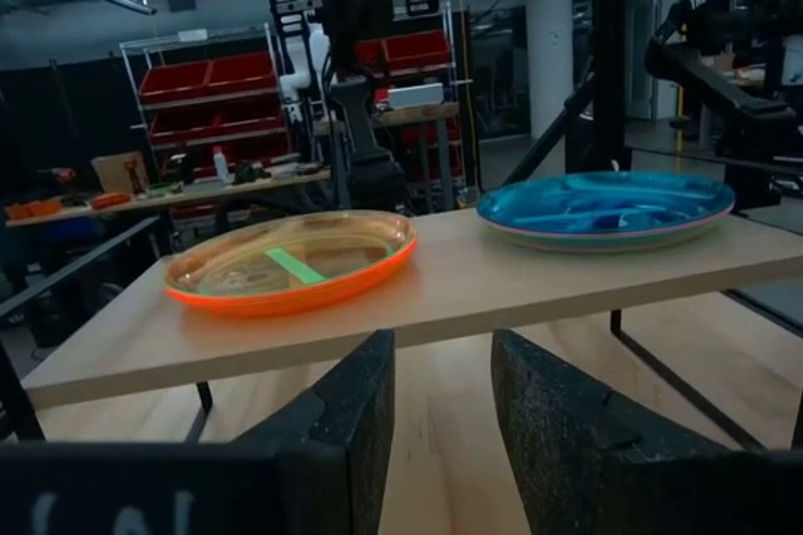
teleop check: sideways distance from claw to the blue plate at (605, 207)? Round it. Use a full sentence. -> The side offset from the fingertips to the blue plate at (605, 207) works out to 13 cm to the right.
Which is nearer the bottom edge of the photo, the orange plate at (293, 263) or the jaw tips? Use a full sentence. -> The jaw tips are closer to the bottom edge than the orange plate at (293, 263).
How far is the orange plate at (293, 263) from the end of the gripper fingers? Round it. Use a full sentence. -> The gap between the jaw tips and the orange plate at (293, 263) is about 22 cm.
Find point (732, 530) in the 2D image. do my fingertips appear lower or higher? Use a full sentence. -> In the 2D image, the fingertips appear higher than point (732, 530).
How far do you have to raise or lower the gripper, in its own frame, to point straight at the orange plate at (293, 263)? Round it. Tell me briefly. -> It's 5 cm down.
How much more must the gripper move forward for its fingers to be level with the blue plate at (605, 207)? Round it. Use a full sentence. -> In the gripper's forward direction, the gap from the tips to the blue plate at (605, 207) measures 24 cm.
